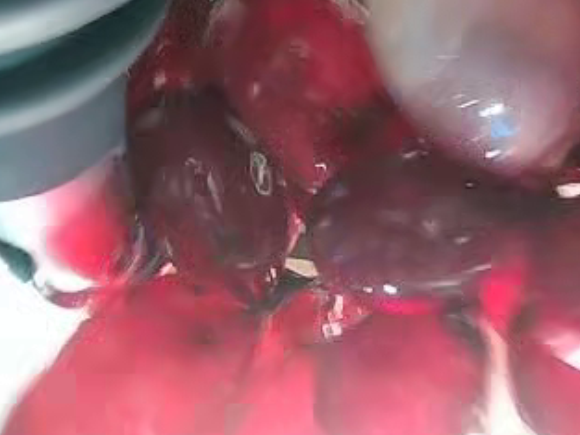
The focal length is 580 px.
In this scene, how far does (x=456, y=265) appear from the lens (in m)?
0.077

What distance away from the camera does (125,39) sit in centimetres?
6.7

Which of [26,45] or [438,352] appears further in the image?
[438,352]

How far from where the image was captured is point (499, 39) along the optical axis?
0.069 meters

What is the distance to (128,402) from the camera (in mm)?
90

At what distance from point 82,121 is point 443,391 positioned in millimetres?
58

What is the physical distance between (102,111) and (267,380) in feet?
0.155

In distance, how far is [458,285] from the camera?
0.078 m

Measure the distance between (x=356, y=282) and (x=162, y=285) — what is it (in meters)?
0.031

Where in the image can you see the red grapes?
[454, 250]

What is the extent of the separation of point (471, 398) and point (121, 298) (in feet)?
0.174

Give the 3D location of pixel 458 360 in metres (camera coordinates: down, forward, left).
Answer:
(0.019, 0.081, -0.023)

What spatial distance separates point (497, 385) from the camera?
0.083m

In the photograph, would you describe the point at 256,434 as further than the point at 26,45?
Yes

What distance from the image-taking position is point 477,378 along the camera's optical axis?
3.24 inches

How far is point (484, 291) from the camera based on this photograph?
7.8 cm

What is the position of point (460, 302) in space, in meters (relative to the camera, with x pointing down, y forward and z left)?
(0.011, 0.080, -0.023)
